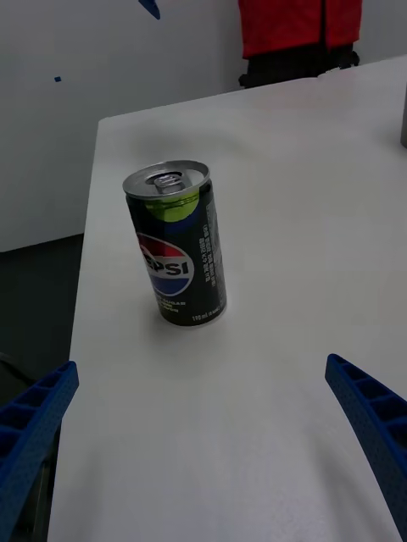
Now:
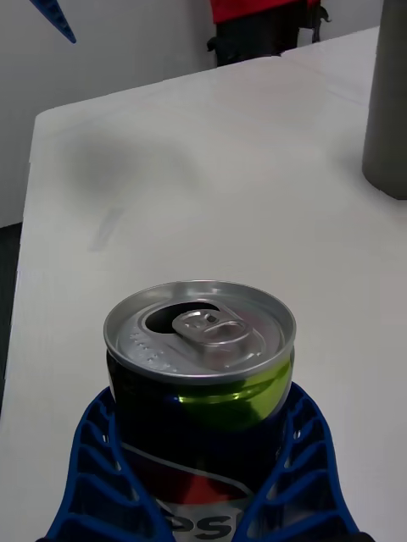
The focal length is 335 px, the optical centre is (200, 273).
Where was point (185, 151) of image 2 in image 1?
[232, 135]
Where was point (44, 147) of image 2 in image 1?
[106, 137]
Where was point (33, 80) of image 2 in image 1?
[89, 107]
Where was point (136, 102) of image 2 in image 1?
[187, 108]
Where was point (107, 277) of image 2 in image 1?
hidden
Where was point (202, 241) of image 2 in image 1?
[251, 187]
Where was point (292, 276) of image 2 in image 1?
[334, 207]
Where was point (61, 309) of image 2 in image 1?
[127, 229]
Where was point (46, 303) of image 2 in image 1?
[113, 226]
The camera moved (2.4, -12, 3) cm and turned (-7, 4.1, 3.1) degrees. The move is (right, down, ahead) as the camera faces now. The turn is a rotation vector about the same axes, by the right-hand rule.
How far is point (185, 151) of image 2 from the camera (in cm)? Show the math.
In image 1: (232, 135)
Lens distortion: small
With the camera's turn undone = (232, 135) rotated by (7, -4.1, -3.1) degrees = (200, 84)
Shift in y = 84 − 151 = -67 px
Pixels from centre = 84 − 273 = -189 px
Depth = (focal length × move down − pixels from centre × move ahead) ÷ shift = (335 × (-12) − (-189) × 3) ÷ (-67) = (-4020 − (-567)) ÷ (-67) = -3453 ÷ (-67) = 51.5 cm
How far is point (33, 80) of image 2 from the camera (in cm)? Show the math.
In image 1: (89, 107)
Lens distortion: too large to triangulate
Estimated depth ≈ 135.7 cm
